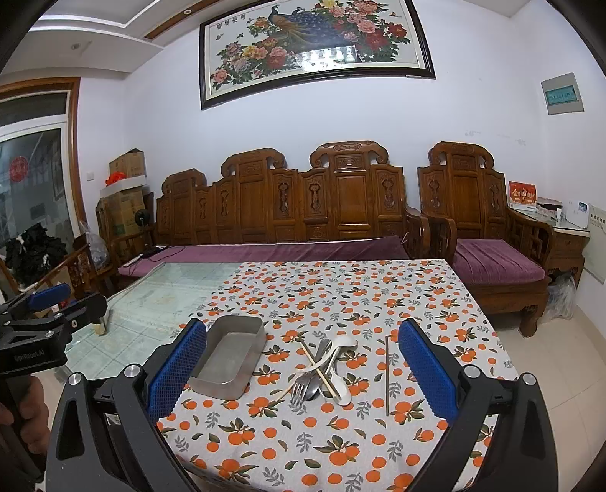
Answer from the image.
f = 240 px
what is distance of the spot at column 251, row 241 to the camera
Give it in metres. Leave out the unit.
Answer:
1.7
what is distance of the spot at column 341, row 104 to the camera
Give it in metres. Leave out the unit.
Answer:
1.4
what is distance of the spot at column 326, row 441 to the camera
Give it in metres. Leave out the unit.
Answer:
0.3
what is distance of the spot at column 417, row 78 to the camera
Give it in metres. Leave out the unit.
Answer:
1.2
